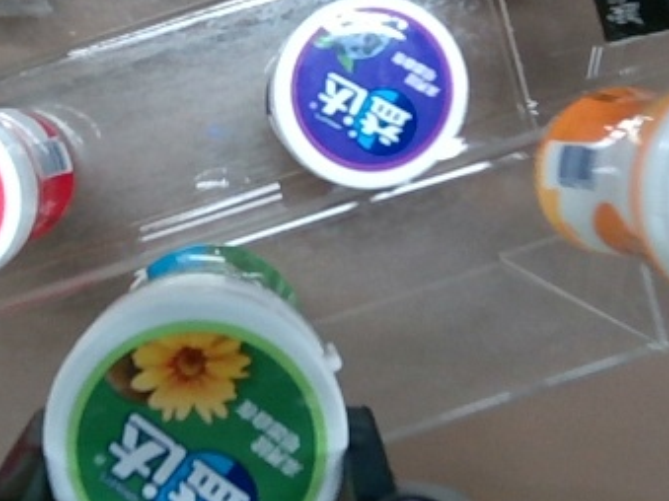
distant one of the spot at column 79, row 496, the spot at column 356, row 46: The spot at column 356, row 46
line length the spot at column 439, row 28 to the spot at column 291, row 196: 0.181m
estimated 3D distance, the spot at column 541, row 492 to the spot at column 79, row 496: 0.338m
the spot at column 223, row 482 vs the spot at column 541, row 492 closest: The spot at column 223, row 482
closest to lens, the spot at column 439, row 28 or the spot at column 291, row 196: The spot at column 439, row 28
